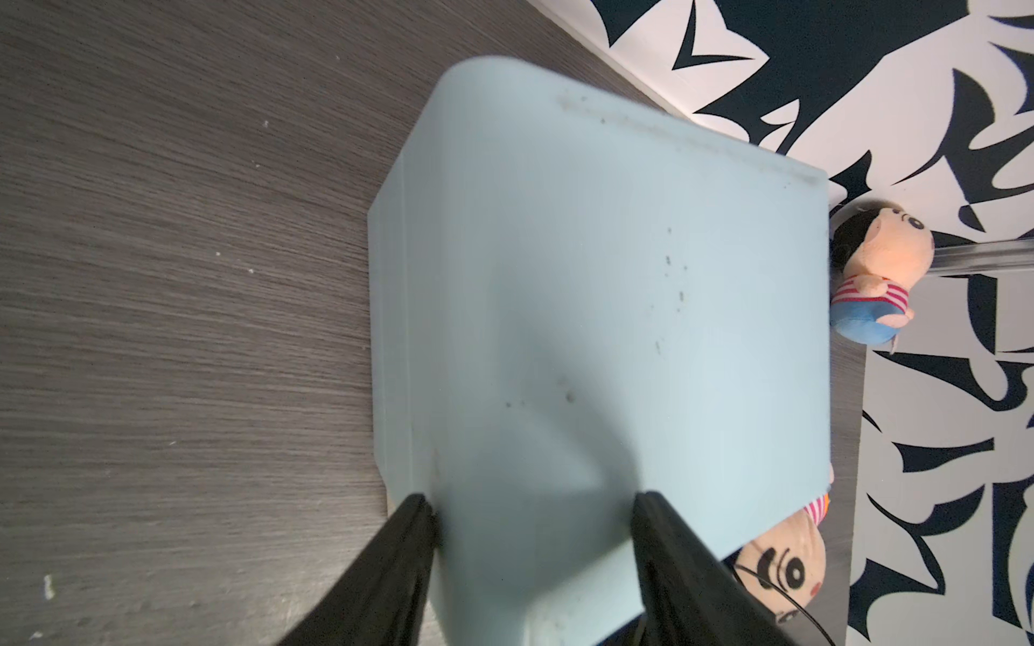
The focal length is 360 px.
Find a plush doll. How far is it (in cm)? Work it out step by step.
Location: (881, 252)
Edges: (881, 343), (882, 208)
Size in the image = √((882 − 881)² + (343 − 208)²) = 135 px
Actual size ≈ 16.7 cm
Depth = focal length × actual size ÷ size in the image = 360 × 16.7 ÷ 135 = 44.5 cm
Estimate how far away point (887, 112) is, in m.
0.354
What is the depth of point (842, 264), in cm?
52.6
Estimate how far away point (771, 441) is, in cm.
12.8
